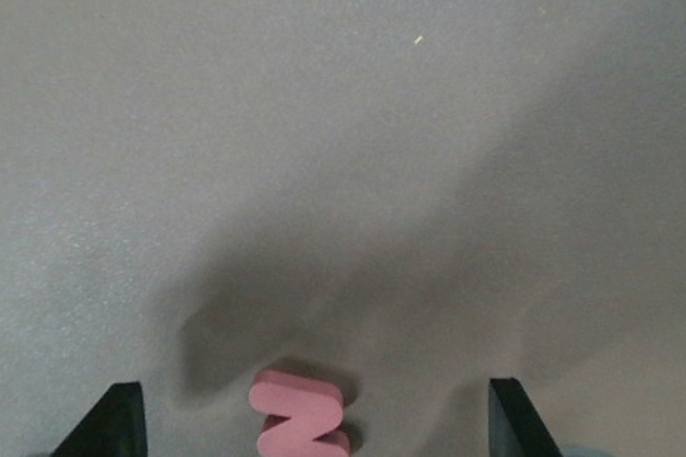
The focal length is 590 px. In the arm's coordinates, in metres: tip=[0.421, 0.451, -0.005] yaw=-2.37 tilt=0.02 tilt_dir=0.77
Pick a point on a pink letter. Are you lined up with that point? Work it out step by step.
Pink letter: at (306, 436)
Spot straight below the gripper: (317, 388)
Error right in the picture ≈ -0.003 m
Error up in the picture ≈ -0.010 m
Picture right, in the arm's axes = (cos(yaw), sin(yaw)) = (cos(-2.37), sin(-2.37)) = (-0.717, -0.697)
Picture up, in the arm's axes = (-sin(yaw), cos(yaw)) = (0.697, -0.717)
Move = error right × picture right + error up × picture up = -0.003 × (-0.717, -0.697) + (-0.010) × (0.697, -0.717) = (-0.005, 0.009) m
Goal = tip + move = (0.421, 0.451) + (-0.005, 0.009) = (0.416, 0.460) m
Distance to move = √((-0.005)² + 0.009²) = 0.010 m
Lined up (within 0.02 m)? 0.010 < 0.02, so yes
